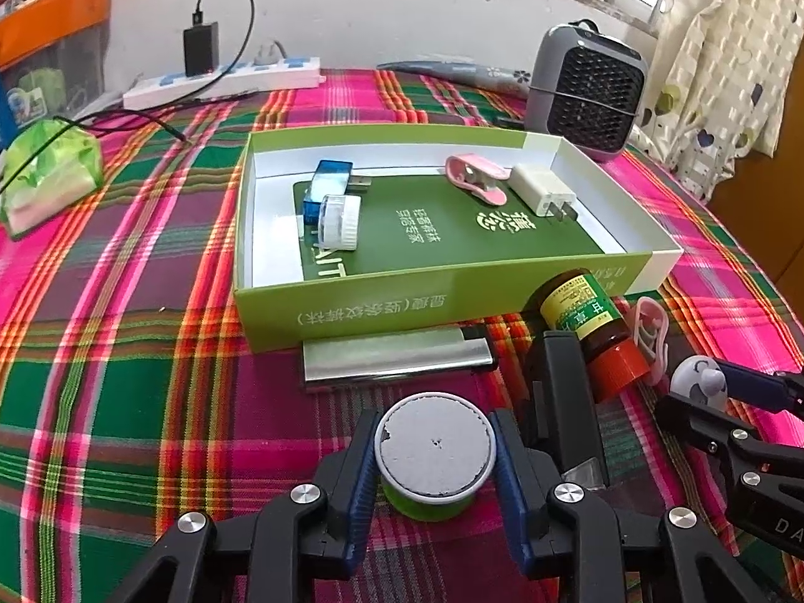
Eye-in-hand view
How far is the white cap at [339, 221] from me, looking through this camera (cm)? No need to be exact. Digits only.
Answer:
17
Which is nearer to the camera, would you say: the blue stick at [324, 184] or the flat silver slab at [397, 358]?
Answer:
flat silver slab
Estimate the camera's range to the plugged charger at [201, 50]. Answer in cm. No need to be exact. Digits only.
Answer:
31
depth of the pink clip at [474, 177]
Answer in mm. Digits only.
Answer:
243
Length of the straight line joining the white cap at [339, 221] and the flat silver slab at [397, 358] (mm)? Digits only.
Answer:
70
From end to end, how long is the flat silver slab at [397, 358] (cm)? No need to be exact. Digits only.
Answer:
7
